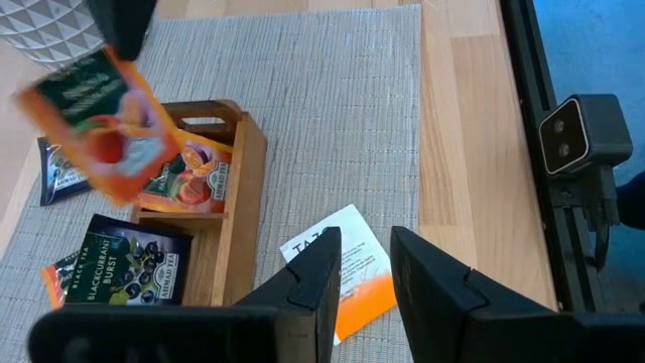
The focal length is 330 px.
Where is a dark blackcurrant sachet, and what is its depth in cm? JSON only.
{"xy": [131, 271], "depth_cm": 21.6}
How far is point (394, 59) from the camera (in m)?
0.309
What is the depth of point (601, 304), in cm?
21.8
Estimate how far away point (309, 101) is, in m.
0.304
